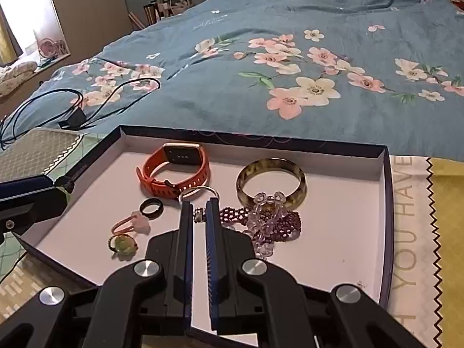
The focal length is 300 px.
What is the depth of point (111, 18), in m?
2.69
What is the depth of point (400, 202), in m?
0.21
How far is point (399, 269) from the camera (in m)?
0.16
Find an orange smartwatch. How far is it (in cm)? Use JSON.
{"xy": [185, 153], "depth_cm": 30.7}
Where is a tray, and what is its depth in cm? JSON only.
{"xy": [343, 242], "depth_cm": 19.6}
